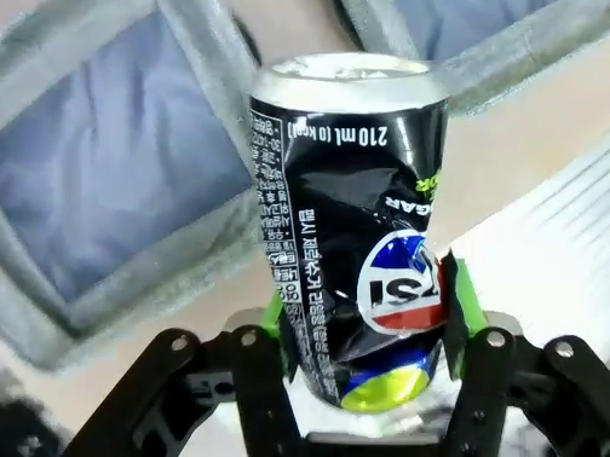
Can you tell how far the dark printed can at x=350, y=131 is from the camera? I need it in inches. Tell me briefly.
Along the camera's viewing axis, the dark printed can at x=350, y=131 is 4 inches out.

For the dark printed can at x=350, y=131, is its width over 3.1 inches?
no

